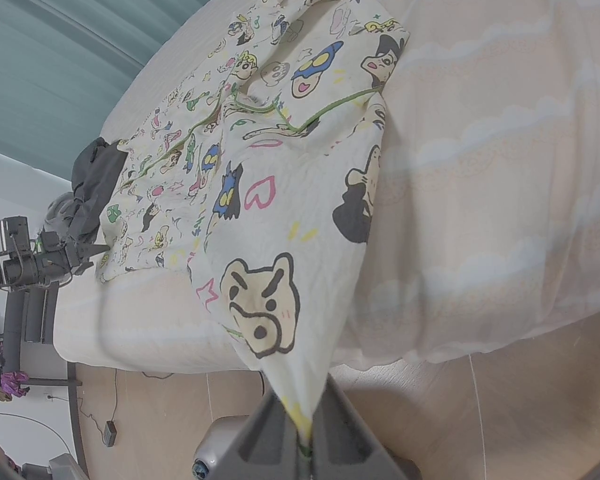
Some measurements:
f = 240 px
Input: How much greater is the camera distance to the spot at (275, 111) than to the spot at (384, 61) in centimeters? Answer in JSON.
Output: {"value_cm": 3.9}
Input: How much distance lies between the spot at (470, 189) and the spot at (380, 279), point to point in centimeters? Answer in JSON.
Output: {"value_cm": 7.3}
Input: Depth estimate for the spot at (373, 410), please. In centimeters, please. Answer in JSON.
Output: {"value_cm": 47.9}
